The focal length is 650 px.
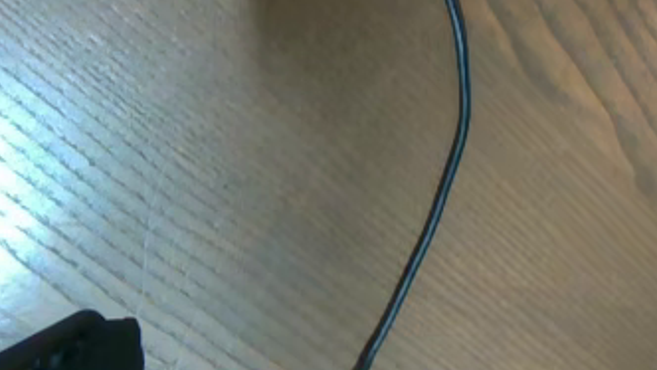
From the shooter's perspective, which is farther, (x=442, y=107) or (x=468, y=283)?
(x=468, y=283)

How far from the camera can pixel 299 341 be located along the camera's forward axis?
0.28 metres

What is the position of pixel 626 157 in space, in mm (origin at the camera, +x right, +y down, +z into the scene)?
(139, -12, 285)

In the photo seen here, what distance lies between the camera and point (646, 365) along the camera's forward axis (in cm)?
32.4

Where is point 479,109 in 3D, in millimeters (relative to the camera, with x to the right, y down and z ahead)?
(63, -31, 262)

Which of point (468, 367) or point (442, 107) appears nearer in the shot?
point (442, 107)

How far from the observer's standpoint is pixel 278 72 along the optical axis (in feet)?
0.79

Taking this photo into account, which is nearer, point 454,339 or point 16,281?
point 16,281

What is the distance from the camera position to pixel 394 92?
0.25m

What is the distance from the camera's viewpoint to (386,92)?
0.25 meters

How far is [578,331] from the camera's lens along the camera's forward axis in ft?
1.01

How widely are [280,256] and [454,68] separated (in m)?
0.10

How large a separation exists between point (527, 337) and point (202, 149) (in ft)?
0.57

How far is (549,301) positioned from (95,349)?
0.799 feet

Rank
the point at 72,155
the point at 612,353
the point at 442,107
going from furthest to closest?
the point at 612,353, the point at 442,107, the point at 72,155

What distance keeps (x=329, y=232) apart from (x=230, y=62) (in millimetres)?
78

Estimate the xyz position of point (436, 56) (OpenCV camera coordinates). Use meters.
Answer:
(0.043, -0.052, 0.252)

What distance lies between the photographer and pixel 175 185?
247 mm

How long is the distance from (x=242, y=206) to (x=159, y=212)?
0.03 meters

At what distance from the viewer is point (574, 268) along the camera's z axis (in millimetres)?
296

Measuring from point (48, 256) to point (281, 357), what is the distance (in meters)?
0.10

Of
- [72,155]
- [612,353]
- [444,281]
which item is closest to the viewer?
[72,155]

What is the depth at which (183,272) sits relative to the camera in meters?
0.26
